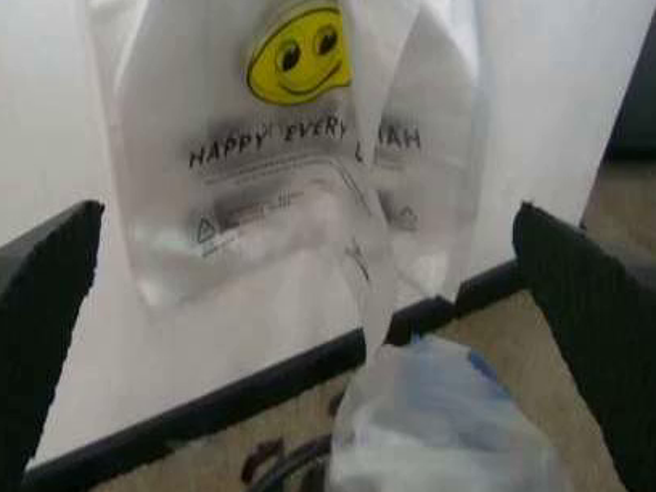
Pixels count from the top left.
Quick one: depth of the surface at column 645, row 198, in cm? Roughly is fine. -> 100 centimeters
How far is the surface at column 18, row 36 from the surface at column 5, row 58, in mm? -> 15 millimeters
